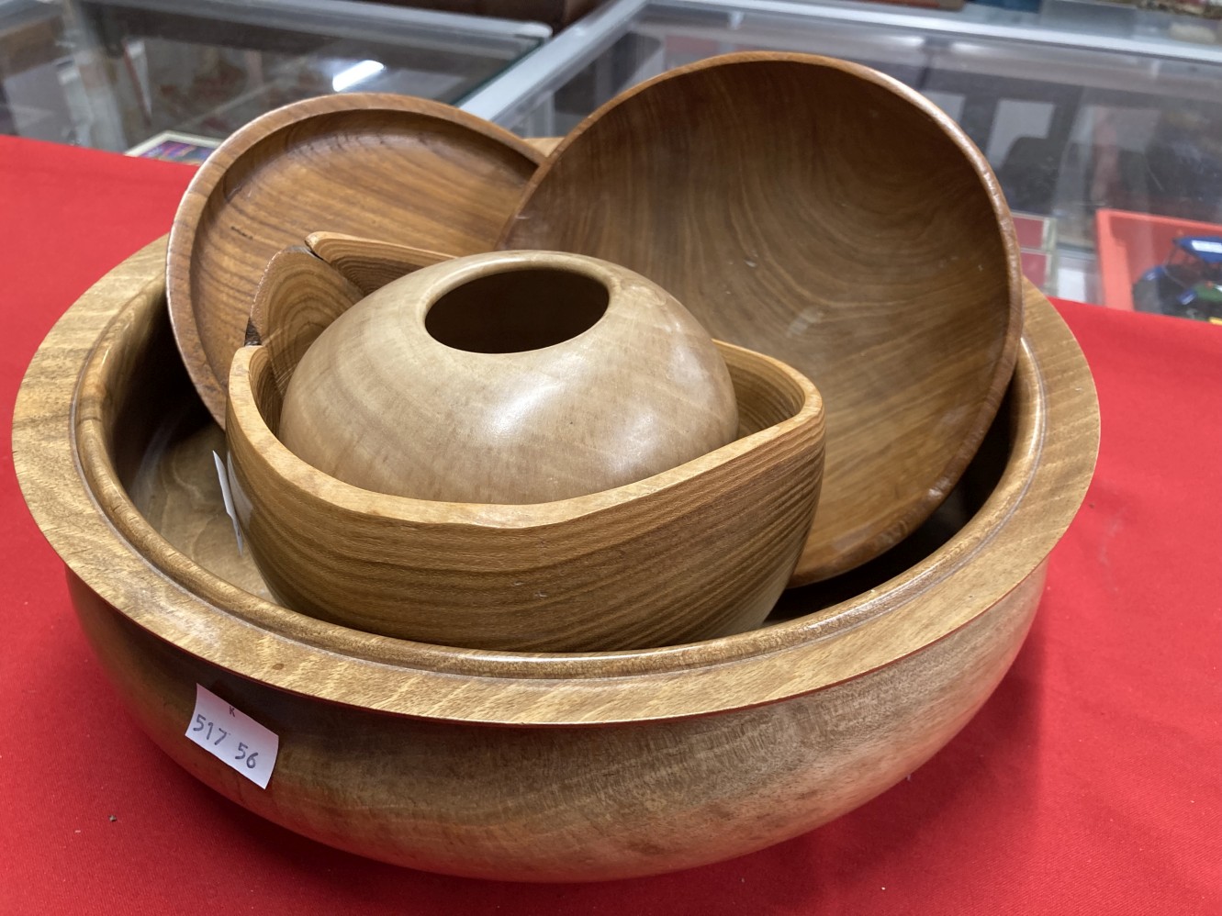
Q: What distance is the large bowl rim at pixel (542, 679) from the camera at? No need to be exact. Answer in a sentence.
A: It's about 456 mm away.
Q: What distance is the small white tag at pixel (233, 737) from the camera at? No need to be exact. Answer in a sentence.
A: It's about 501 mm away.
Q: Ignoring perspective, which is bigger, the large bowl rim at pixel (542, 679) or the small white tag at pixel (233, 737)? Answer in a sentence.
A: bigger is the large bowl rim
